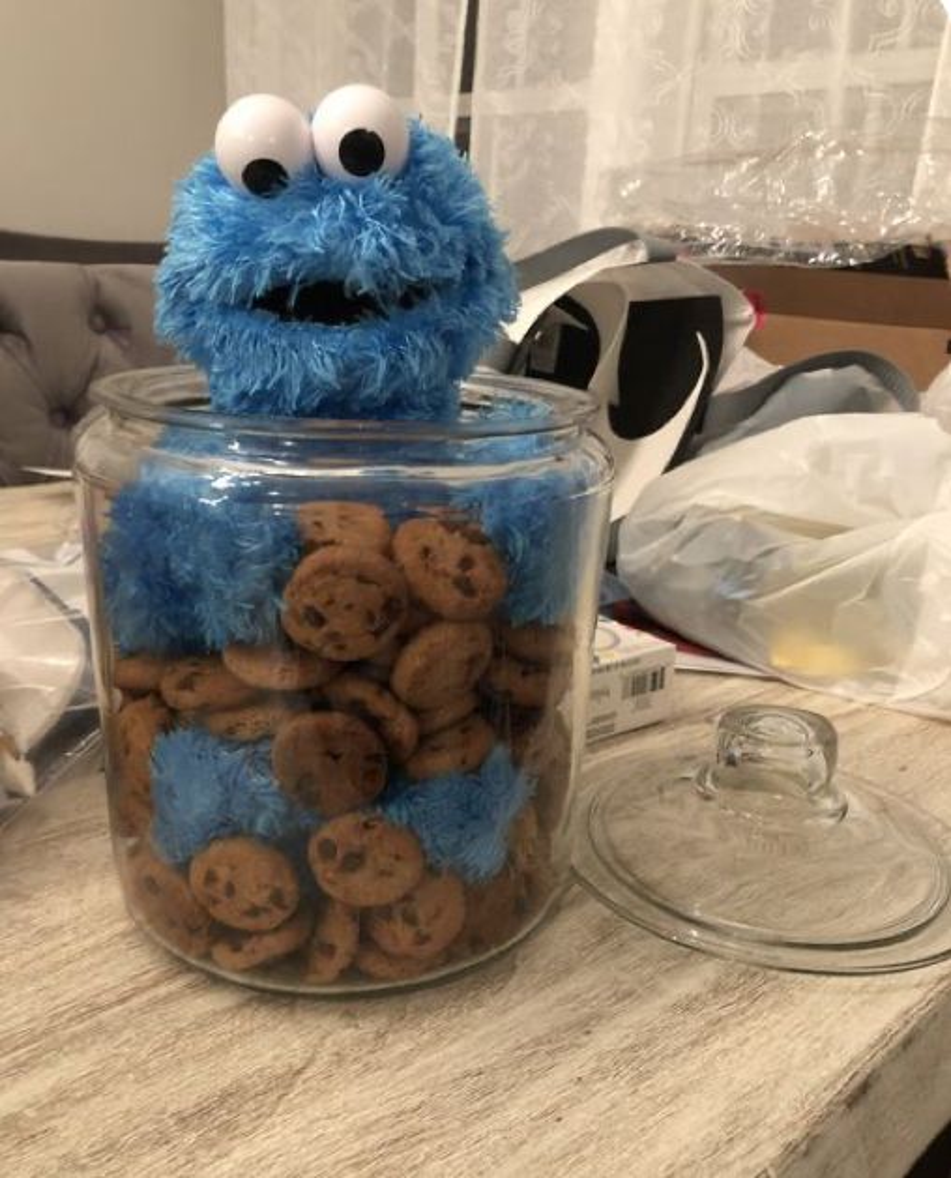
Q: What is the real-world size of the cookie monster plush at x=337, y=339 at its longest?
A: 29.9 cm
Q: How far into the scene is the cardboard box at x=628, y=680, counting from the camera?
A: 92.5 cm
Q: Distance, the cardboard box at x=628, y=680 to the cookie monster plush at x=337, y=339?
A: 34.7 cm
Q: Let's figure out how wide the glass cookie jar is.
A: 22.3 cm
